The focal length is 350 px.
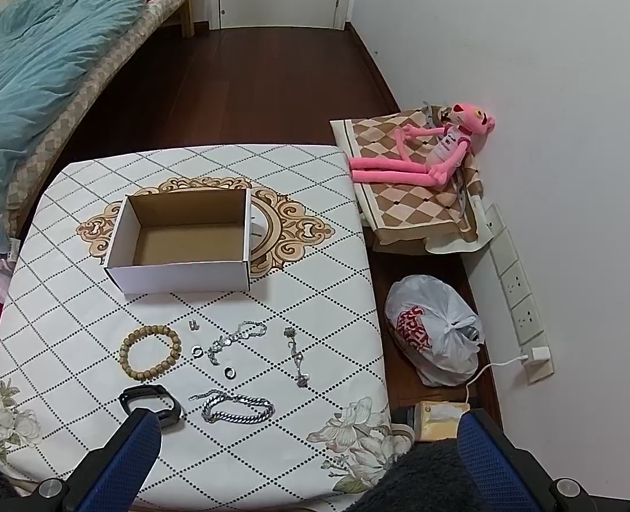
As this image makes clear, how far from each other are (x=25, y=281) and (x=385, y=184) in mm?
848

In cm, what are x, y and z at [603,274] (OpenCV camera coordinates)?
(50.1, 0.8, 46.5)

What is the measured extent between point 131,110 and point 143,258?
4.429ft

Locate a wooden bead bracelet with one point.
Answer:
(151,351)

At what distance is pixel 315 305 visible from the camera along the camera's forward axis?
0.450 metres

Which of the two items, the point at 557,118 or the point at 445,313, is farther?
the point at 445,313

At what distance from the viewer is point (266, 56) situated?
1.807m

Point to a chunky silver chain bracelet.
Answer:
(238,408)

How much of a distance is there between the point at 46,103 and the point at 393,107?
52.46 inches

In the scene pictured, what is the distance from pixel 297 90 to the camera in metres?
1.592

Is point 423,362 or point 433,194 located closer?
point 423,362

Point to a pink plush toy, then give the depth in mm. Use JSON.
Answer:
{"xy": [452, 142], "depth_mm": 847}

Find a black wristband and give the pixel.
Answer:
[151,405]

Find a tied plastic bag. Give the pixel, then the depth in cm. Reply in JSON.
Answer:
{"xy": [433, 331], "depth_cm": 72.8}

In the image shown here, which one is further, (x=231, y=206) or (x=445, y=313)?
(x=445, y=313)

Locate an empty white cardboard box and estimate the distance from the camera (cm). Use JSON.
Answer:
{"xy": [180, 273], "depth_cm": 39.9}

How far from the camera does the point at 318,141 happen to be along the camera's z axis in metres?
1.362

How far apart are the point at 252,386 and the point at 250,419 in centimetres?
3.8

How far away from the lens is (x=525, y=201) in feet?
2.265

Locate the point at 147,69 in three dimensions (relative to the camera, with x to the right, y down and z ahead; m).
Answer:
(-0.943, -1.119, 1.686)

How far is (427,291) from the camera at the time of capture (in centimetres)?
85.6

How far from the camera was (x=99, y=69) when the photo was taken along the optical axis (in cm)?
84.1

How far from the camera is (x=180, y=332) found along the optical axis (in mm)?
410
